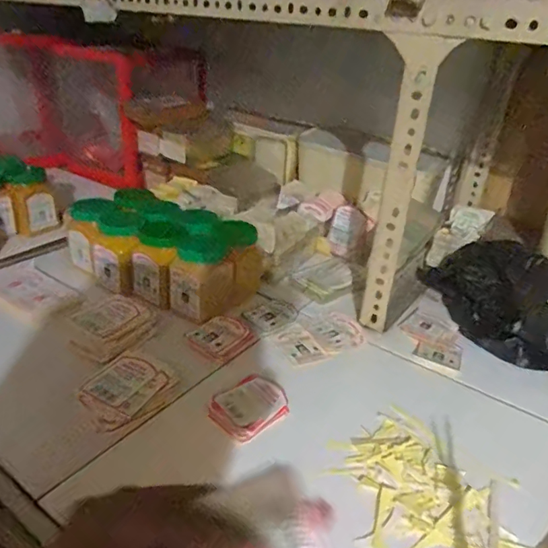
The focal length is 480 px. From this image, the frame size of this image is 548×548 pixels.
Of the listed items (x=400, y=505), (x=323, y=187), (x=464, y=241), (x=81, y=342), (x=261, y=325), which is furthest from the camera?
(x=323, y=187)

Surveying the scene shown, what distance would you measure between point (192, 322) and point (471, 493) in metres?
0.38

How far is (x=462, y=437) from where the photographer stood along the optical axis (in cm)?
75.2

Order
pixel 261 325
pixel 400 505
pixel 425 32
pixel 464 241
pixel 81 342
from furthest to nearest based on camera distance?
pixel 464 241
pixel 261 325
pixel 81 342
pixel 425 32
pixel 400 505

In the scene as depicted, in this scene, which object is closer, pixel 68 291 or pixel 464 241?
pixel 68 291

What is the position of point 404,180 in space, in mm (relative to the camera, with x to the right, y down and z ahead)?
(150, -108, 548)

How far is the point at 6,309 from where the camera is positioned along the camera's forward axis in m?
0.62

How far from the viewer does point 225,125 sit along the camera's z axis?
0.99m

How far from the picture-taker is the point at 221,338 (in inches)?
23.88

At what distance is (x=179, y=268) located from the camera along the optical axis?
0.62 meters

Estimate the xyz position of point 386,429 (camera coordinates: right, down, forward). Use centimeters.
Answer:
(11.7, 16.2, 49.6)

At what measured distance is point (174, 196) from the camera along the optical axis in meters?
0.83

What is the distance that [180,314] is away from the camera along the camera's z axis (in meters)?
0.64

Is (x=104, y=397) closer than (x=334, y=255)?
Yes

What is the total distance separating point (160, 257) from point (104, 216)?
0.426 feet

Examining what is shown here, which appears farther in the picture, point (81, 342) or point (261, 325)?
point (261, 325)

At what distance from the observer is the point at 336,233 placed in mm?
828

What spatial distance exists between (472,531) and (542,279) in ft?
1.23

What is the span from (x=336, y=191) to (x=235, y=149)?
248mm

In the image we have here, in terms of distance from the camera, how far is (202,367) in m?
0.56

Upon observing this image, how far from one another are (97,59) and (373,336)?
0.83 m

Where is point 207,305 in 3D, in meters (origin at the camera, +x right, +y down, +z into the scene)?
(-0.088, 0.042, 0.630)
